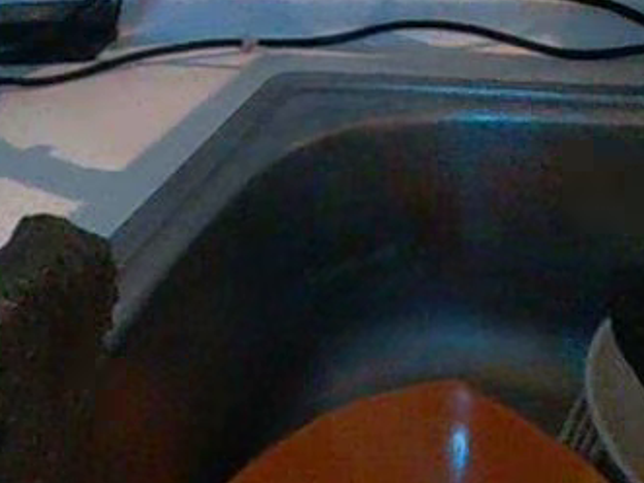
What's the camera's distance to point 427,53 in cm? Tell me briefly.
50.6 centimetres or so.

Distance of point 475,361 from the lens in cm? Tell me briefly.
Maybe 48.4 centimetres.

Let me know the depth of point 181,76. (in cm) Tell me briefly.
About 51.7 centimetres from the camera.

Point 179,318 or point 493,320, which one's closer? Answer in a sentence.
I'd say point 179,318.

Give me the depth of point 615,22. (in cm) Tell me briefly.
Roughly 46.7 centimetres.

